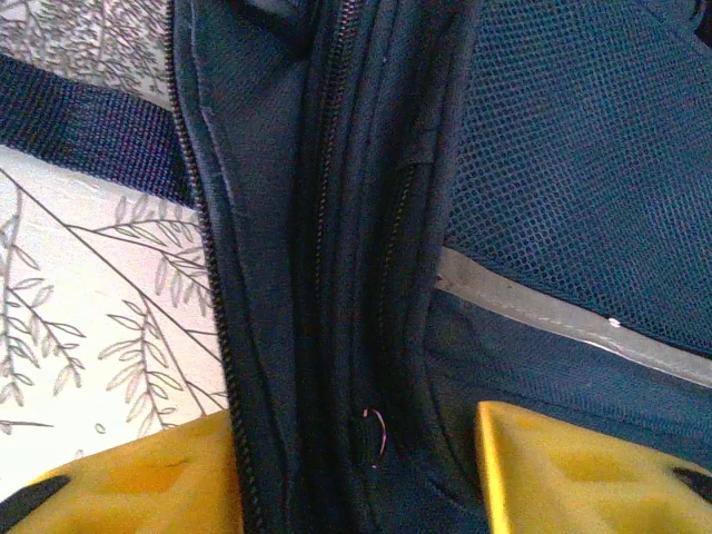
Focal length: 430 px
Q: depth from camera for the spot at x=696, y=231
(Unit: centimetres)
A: About 13.2 centimetres
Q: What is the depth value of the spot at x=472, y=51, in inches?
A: About 4.1 inches
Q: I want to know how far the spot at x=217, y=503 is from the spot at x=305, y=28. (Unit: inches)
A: About 4.4 inches
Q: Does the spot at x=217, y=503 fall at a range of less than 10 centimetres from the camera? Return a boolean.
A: True
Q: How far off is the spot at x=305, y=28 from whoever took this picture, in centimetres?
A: About 11.4 centimetres
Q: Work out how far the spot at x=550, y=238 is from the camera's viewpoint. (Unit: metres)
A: About 0.109 metres
